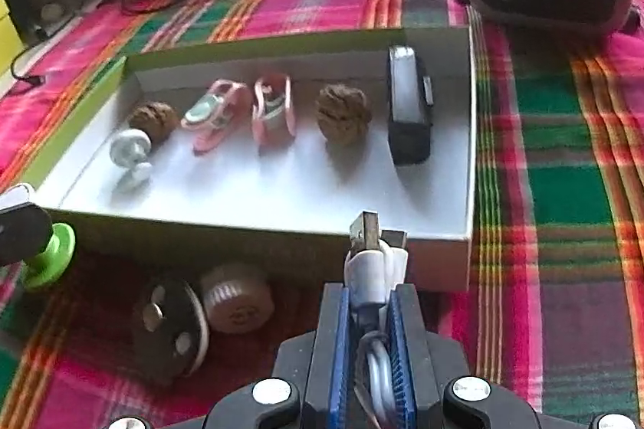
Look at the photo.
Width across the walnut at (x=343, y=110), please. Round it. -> approximately 3 centimetres
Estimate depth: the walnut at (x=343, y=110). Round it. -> approximately 23 centimetres
